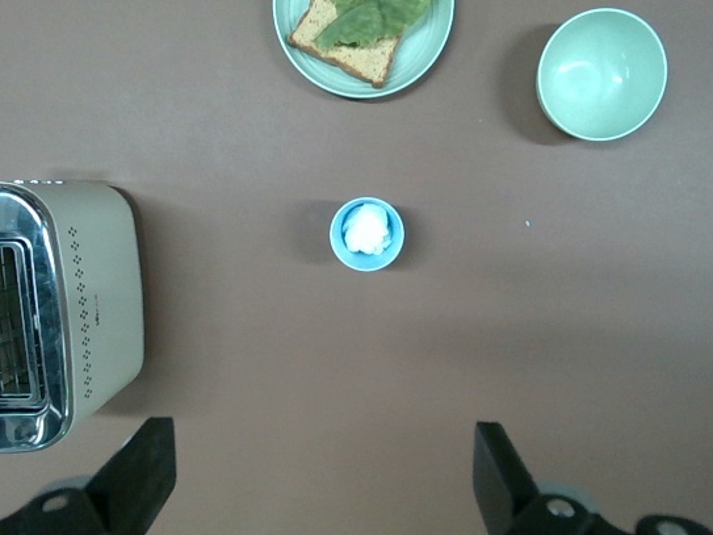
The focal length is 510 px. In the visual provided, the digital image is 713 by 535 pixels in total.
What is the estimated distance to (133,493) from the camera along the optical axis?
4.90 inches

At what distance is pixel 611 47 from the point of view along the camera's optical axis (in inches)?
21.76

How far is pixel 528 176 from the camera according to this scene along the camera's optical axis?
0.597 m

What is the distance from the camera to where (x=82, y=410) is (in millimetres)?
499

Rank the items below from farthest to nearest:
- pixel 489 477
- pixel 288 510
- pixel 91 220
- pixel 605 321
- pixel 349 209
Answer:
pixel 288 510 → pixel 605 321 → pixel 349 209 → pixel 91 220 → pixel 489 477

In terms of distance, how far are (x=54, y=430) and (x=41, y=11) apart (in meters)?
0.468

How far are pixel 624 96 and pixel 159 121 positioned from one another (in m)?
0.535

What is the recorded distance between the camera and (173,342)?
63.8 centimetres

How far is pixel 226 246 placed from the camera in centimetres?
61.8

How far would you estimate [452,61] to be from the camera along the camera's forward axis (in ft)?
1.897

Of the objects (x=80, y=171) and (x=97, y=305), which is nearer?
(x=97, y=305)

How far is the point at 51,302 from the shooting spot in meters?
0.451

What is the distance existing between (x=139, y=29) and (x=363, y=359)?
1.546ft

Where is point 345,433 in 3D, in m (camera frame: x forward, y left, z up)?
(0.651, 0.013, -0.210)

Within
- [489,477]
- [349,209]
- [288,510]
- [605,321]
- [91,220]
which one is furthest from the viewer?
[288,510]

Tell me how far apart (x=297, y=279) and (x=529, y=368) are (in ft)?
1.011

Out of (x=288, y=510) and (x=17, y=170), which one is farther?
(x=288, y=510)

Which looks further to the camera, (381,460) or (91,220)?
(381,460)

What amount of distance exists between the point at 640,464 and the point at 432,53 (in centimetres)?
57.0

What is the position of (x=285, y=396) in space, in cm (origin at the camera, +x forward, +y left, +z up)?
(64.6, 9.0, -16.2)

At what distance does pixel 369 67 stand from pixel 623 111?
0.288 m

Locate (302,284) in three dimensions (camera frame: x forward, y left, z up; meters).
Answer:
(0.624, 0.066, -0.021)

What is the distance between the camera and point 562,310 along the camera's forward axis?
2.036 feet
